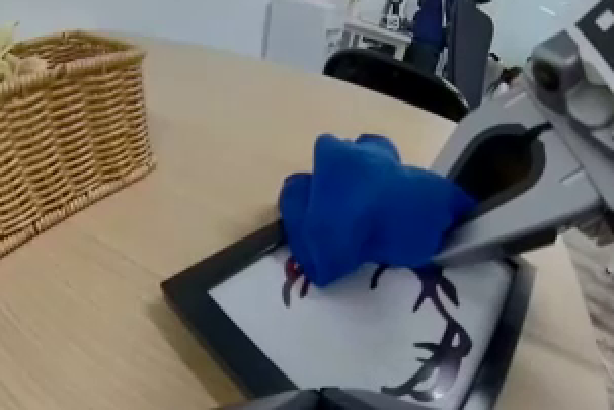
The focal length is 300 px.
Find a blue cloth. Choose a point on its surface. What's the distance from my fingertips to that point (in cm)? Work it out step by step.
Where the fingertips would meet: pixel (328, 386), depth ≈ 11.0 cm
Blue cloth: pixel (365, 206), depth ≈ 13.9 cm
Ahead = object depth − fingertip depth = 13.9 − 11.0 = 2.9 cm
Right of the fingertips ≈ 1.9 cm
Down from the fingertips ≈ -7.2 cm
Distance = √(ahead² + right² + down²) = √(2.9² + 1.9² + (-7.2)²) = 8.0 cm
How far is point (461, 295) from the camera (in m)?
0.174
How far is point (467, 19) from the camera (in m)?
0.895
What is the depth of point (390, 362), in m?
0.135
